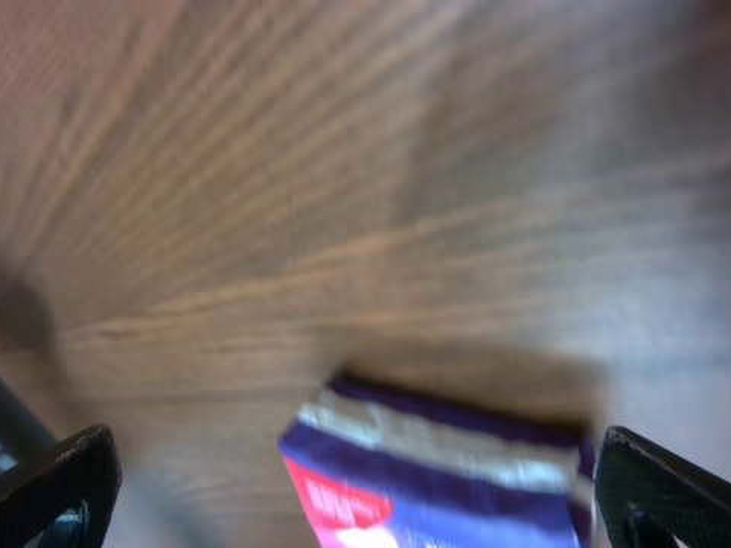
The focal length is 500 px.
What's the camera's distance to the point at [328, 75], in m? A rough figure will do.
It's 0.17m away.
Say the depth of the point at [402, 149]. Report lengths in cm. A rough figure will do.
The camera is 17cm from the point at [402, 149].
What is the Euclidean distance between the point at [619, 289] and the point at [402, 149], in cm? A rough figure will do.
Roughly 9cm in a straight line.
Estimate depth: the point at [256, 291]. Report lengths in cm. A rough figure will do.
Close to 26cm.
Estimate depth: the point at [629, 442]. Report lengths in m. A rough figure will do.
Approximately 0.09m.
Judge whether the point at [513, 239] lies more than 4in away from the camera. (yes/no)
Yes
